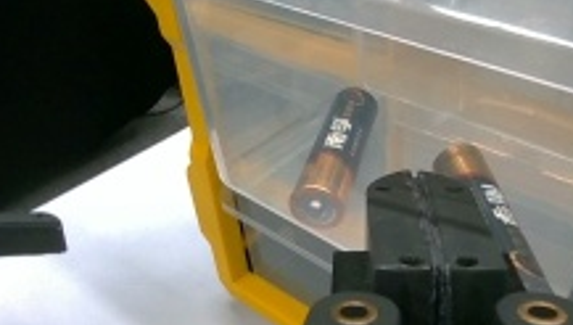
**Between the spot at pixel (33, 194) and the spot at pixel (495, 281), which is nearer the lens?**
The spot at pixel (495, 281)

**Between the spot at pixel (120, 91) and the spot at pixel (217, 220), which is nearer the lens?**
The spot at pixel (217, 220)

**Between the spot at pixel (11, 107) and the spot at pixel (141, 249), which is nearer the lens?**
The spot at pixel (141, 249)

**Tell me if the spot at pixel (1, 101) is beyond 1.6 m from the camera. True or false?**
False

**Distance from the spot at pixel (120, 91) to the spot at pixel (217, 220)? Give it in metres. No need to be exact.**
Approximately 1.1 m

